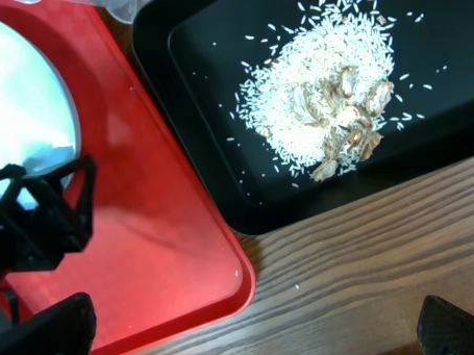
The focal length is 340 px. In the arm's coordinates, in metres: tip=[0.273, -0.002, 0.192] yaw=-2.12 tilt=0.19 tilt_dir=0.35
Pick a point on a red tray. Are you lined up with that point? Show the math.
Red tray: pixel (163, 271)
Where the gripper would land: (293, 155)
Gap right in the picture: about -0.129 m
Gap up in the picture: about -0.127 m
Picture right, in the arm's axes = (cos(yaw), sin(yaw)) = (cos(-2.12), sin(-2.12)) = (-0.522, -0.853)
Picture up, in the arm's axes = (-sin(yaw), cos(yaw)) = (0.853, -0.522)
Move = gap right * picture right + gap up * picture up = -0.129 * (-0.522, -0.853) + (-0.127) * (0.853, -0.522) = (-0.041, 0.176) m
Goal = tip + move = (0.273, -0.002) + (-0.041, 0.176) = (0.232, 0.174) m
Length of the move = sqrt((-0.041)^2 + 0.176^2) = 0.181 m
Lined up (within 0.02 m)? 0.181 >= 0.02, so no
